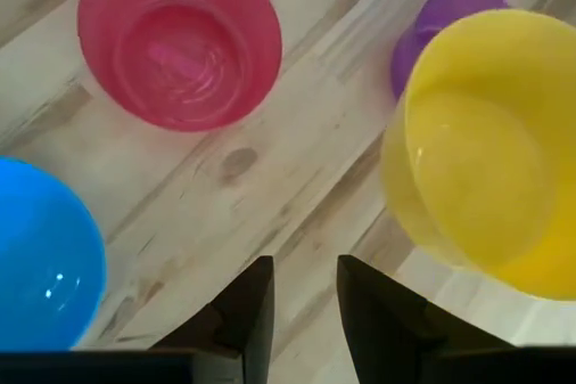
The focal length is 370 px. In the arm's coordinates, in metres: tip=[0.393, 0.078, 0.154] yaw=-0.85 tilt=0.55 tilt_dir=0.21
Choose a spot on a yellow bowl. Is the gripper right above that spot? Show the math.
Yellow bowl: pixel (508, 148)
Spot straight below the gripper: (226, 258)
Offset right in the picture ~ 0.120 m
Offset up in the picture ~ 0.057 m
Picture right, in the arm's axes = (cos(yaw), sin(yaw)) = (cos(-0.85), sin(-0.85)) = (0.660, -0.751)
Picture up, in the arm's axes = (-sin(yaw), cos(yaw)) = (0.751, 0.660)
Move = offset right * picture right + offset up * picture up = 0.120 * (0.660, -0.751) + 0.057 * (0.751, 0.660) = (0.122, -0.052) m
New position = tip + move = (0.393, 0.078) + (0.122, -0.052) = (0.515, 0.026) m
Length of the move = sqrt(0.122**2 + (-0.052)**2) = 0.133 m
Lined up (within 0.02 m)? 0.133 >= 0.02, so no
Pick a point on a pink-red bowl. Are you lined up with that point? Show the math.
Pink-red bowl: pixel (183, 55)
Spot straight below the gripper: (226, 258)
Offset right in the picture ~ -0.035 m
Offset up in the picture ~ 0.142 m
Picture right, in the arm's axes = (cos(yaw), sin(yaw)) = (cos(-0.85), sin(-0.85)) = (0.660, -0.751)
Picture up, in the arm's axes = (-sin(yaw), cos(yaw)) = (0.751, 0.660)
Move = offset right * picture right + offset up * picture up = -0.035 * (0.660, -0.751) + 0.142 * (0.751, 0.660) = (0.084, 0.120) m
New position = tip + move = (0.393, 0.078) + (0.084, 0.120) = (0.477, 0.198) m
Length of the move = sqrt(0.084**2 + 0.120**2) = 0.146 m
Lined up (within 0.02 m)? 0.146 >= 0.02, so no
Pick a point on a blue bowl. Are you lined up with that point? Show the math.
Blue bowl: pixel (7, 269)
Spot straight below the gripper: (226, 258)
Offset right in the picture ~ -0.134 m
Offset up in the picture ~ -0.007 m
Picture right, in the arm's axes = (cos(yaw), sin(yaw)) = (cos(-0.85), sin(-0.85)) = (0.660, -0.751)
Picture up, in the arm's axes = (-sin(yaw), cos(yaw)) = (0.751, 0.660)
Move = offset right * picture right + offset up * picture up = -0.134 * (0.660, -0.751) + (-0.007) * (0.751, 0.660) = (-0.094, 0.096) m
New position = tip + move = (0.393, 0.078) + (-0.094, 0.096) = (0.299, 0.174) m
Length of the move = sqrt((-0.094)**2 + 0.096**2) = 0.134 m
Lined up (within 0.02 m)? 0.134 >= 0.02, so no
